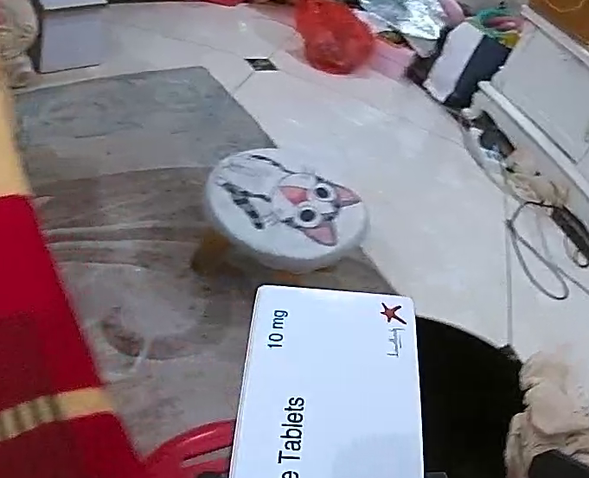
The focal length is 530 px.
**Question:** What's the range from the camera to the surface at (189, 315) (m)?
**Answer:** It's roughly 0.835 meters from the lens.

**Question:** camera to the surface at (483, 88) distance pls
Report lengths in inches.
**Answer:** The surface at (483, 88) sits about 63.9 inches away.

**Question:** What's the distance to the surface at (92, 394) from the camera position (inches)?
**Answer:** Close to 7.8 inches.

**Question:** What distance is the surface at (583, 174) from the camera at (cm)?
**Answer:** 138.7 centimeters or so.

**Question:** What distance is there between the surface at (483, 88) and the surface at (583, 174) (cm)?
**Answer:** Roughly 43.6 centimeters.

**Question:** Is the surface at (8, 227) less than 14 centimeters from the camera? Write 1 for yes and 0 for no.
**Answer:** 0

